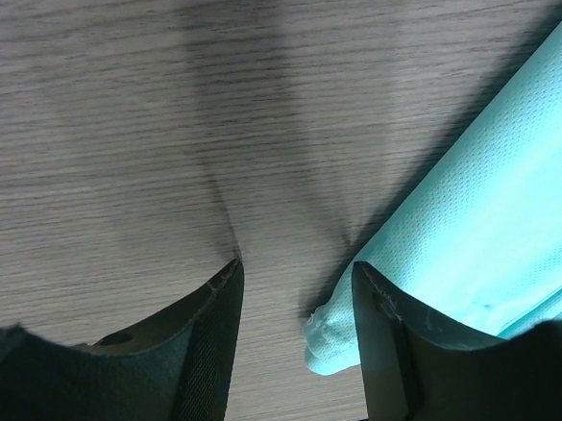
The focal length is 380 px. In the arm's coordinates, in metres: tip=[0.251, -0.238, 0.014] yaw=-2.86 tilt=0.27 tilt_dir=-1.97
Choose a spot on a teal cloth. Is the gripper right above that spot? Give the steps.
Teal cloth: pixel (500, 239)
Spot straight below the gripper: (298, 259)
Error right in the picture ≈ 0.084 m
Error up in the picture ≈ 0.005 m
Picture right, in the arm's axes = (cos(yaw), sin(yaw)) = (cos(-2.86), sin(-2.86)) = (-0.961, -0.278)
Picture up, in the arm's axes = (-sin(yaw), cos(yaw)) = (0.278, -0.961)
Move = error right * picture right + error up * picture up = 0.084 * (-0.961, -0.278) + 0.005 * (0.278, -0.961) = (-0.079, -0.028) m
Target = tip + move = (0.251, -0.238) + (-0.079, -0.028) = (0.172, -0.266) m
Length of the move = sqrt((-0.079)^2 + (-0.028)^2) = 0.084 m
Lined up (within 0.02 m)? 0.084 >= 0.02, so no
